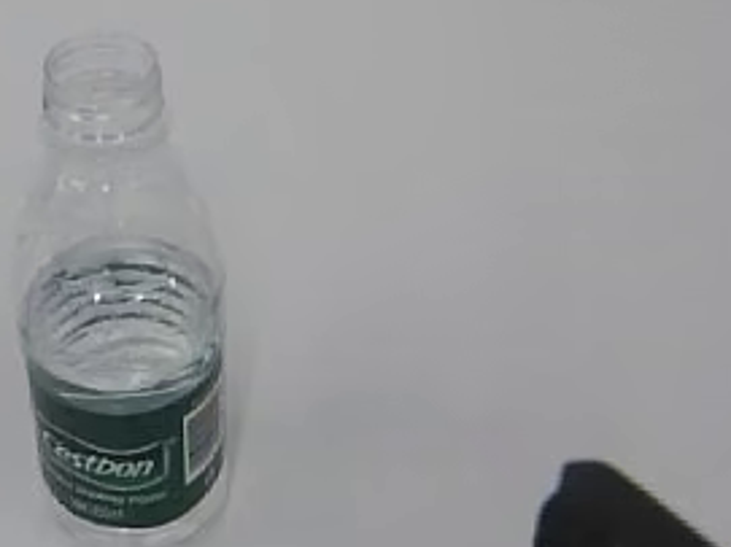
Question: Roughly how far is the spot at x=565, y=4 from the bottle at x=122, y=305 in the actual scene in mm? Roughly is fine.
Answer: The estimated distance from the bottle at x=122, y=305 to the spot at x=565, y=4 is 376 millimetres.

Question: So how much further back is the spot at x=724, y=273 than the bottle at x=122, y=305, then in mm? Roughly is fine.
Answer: The spot at x=724, y=273 is farther from the camera than the bottle at x=122, y=305 by 179 millimetres.

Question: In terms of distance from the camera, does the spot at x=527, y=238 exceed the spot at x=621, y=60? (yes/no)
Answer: No.

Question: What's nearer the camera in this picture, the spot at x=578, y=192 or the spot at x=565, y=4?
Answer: For the spot at x=578, y=192 versus the spot at x=565, y=4, closer to the camera is the spot at x=578, y=192.

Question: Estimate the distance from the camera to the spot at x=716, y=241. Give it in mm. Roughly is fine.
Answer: The distance between the camera and the spot at x=716, y=241 comes out to 539 millimetres.

